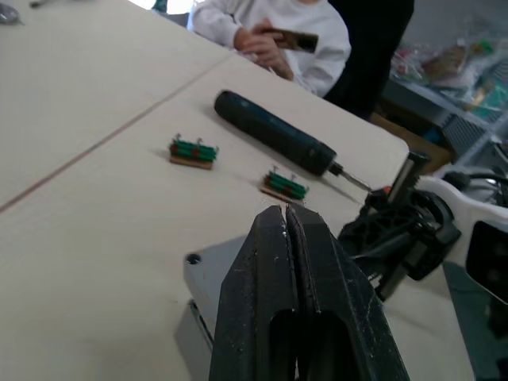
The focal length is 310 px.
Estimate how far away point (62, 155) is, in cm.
25.7
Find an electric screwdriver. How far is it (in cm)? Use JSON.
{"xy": [295, 144], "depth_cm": 37.5}
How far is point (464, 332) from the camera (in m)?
0.287
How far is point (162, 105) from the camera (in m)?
0.366
